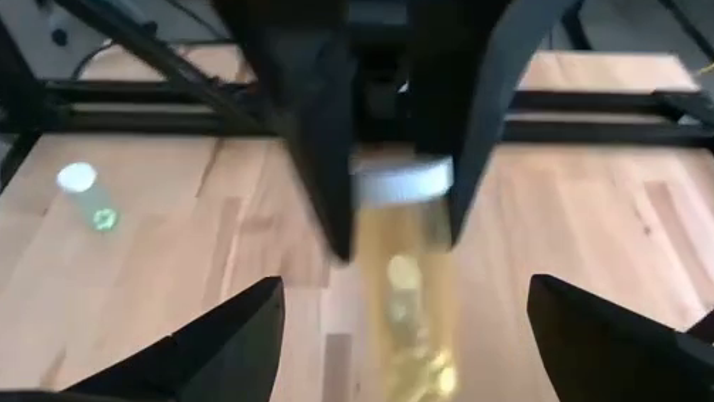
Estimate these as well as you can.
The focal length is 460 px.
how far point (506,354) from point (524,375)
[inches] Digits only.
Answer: 0.8
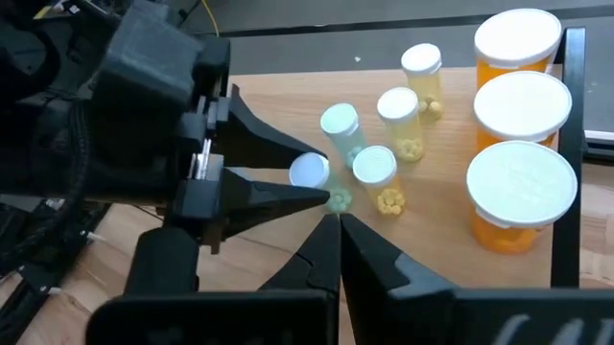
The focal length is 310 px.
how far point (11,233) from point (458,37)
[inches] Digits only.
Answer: 74.1
